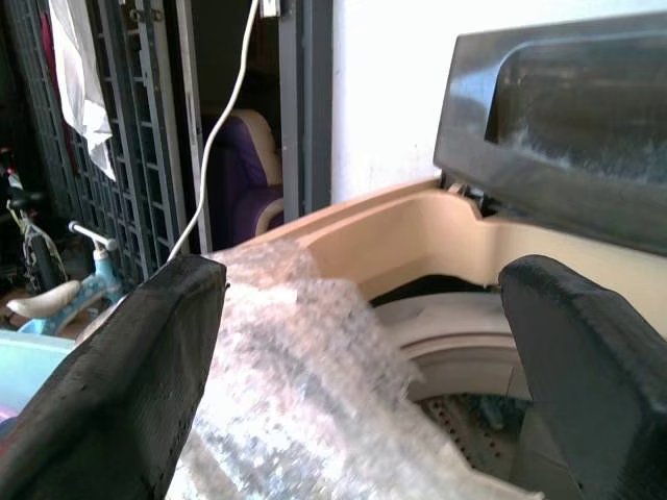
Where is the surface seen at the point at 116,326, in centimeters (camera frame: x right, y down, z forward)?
(-3.4, 1.3, 6.6)

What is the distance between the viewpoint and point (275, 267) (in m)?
0.264

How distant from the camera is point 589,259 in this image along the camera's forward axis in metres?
0.377

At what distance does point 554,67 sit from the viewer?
37.5 cm

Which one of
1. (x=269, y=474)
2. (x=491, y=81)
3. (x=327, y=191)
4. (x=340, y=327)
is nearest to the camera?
(x=269, y=474)

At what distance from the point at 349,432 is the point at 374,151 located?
0.674 m

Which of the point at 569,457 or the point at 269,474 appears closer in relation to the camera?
the point at 569,457

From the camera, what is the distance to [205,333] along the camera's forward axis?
0.286 ft

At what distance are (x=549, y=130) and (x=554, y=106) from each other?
0.068ft

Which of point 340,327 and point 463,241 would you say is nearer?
point 340,327

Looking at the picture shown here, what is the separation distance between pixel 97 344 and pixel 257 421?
0.106 meters

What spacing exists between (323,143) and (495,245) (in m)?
0.486

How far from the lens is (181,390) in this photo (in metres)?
0.076

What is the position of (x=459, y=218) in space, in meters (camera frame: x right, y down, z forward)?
(0.132, -0.029, 0.449)

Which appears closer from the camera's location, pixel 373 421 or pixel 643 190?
pixel 373 421

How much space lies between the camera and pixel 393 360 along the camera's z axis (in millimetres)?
185

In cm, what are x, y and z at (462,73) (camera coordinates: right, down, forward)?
(13.1, -17.7, 43.5)

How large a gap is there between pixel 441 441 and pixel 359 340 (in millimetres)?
55

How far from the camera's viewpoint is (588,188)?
0.359 metres

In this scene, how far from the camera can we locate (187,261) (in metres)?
0.091

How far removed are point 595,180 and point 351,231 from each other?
0.213 m

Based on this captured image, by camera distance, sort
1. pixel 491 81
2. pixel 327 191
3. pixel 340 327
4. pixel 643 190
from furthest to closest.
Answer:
pixel 327 191 > pixel 491 81 > pixel 643 190 > pixel 340 327

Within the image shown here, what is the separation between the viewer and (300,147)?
2.750ft
